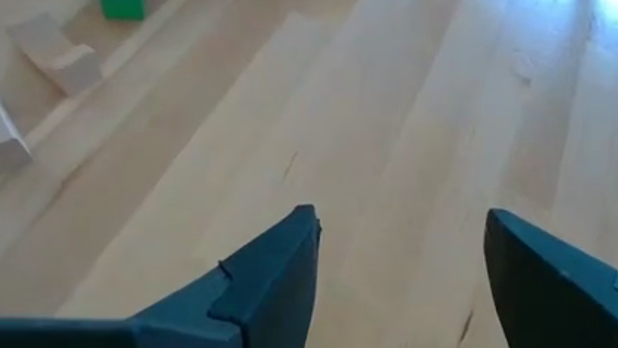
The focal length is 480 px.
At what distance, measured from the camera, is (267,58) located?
414 millimetres

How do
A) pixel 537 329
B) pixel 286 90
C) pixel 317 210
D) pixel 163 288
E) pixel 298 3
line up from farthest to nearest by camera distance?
pixel 298 3 > pixel 286 90 > pixel 317 210 > pixel 163 288 > pixel 537 329

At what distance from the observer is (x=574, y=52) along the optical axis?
18.98 inches

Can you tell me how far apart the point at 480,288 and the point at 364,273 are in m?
0.089

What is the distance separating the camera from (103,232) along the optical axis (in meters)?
0.326

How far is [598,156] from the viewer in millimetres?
418

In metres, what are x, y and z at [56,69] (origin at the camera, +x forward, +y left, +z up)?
(0.349, 0.176, 0.074)

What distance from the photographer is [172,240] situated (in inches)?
13.00

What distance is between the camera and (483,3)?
494 mm

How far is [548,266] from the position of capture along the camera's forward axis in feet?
0.241

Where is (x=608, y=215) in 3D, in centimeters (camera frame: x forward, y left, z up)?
(39.0, -26.2, -3.6)

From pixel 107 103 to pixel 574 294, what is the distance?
365 millimetres

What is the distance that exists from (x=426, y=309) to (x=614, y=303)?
285 mm

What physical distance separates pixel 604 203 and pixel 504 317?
0.374 meters

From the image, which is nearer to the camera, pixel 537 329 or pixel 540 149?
pixel 537 329

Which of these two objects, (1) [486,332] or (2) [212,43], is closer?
(1) [486,332]

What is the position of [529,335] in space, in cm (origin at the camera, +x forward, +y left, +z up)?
(8.1, -3.9, -2.9)

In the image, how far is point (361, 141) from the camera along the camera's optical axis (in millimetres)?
388

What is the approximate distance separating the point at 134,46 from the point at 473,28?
324 mm

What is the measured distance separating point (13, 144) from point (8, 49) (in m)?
0.105

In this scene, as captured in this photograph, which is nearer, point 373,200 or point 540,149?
point 373,200

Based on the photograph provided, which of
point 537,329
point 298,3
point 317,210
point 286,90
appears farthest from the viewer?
point 298,3

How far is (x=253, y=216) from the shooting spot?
346 mm
